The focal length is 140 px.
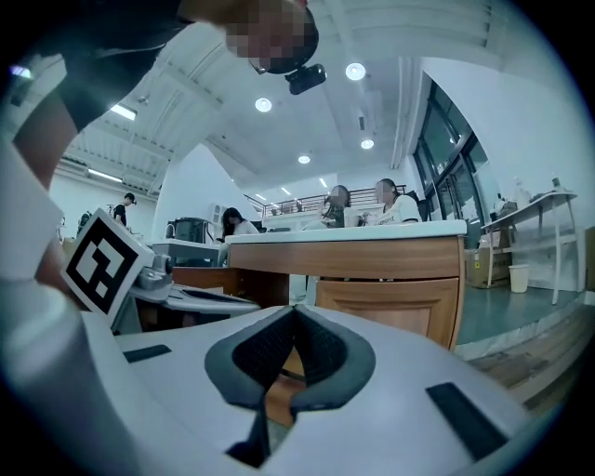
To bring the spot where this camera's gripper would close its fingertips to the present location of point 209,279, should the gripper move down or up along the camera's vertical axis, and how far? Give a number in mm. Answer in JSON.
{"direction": "down", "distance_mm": 67}

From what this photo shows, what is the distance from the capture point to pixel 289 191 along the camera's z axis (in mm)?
7691

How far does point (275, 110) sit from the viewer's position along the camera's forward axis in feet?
12.964

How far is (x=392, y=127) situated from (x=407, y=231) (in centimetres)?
627.2

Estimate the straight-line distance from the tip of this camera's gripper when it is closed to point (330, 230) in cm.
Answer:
19.4

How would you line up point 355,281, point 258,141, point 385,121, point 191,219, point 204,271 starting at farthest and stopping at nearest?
point 258,141 > point 385,121 > point 191,219 > point 204,271 > point 355,281

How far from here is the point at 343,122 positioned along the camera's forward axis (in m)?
4.242

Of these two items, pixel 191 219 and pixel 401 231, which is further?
pixel 191 219

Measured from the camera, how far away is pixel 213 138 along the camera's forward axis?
4.991 meters

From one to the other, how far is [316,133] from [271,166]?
3107 millimetres

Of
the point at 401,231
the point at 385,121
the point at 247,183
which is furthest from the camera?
the point at 247,183

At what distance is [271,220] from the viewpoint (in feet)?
25.300

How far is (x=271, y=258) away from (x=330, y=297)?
162mm

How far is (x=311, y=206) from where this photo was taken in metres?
7.026

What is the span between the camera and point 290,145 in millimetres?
5660

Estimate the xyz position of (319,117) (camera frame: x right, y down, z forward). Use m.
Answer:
(0.819, -4.160, 4.203)

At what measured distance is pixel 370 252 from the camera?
23.6 centimetres

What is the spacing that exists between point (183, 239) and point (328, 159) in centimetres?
661.7

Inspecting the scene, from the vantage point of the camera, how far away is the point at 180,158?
2.305 m

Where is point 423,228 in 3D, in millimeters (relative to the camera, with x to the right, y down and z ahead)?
(220, -7, 194)

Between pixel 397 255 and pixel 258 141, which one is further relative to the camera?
pixel 258 141

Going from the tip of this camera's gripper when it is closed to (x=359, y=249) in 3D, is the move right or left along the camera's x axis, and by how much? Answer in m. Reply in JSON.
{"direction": "right", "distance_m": 0.123}

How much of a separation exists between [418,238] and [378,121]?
19.618 feet

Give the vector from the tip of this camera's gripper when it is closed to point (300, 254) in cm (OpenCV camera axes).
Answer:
(1.6, -0.5, 19.2)

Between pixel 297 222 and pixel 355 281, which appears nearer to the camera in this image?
pixel 355 281

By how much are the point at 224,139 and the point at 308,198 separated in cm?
489.4

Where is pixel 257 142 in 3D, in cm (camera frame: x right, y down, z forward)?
(-176.5, -398.6, 548.1)
